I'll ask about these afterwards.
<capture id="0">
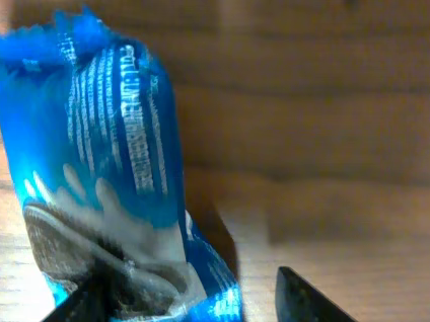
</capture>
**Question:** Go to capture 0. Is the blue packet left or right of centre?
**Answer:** left

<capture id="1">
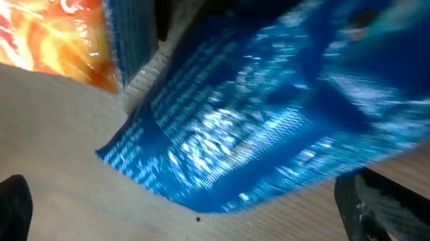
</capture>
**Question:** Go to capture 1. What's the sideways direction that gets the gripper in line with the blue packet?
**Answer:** right

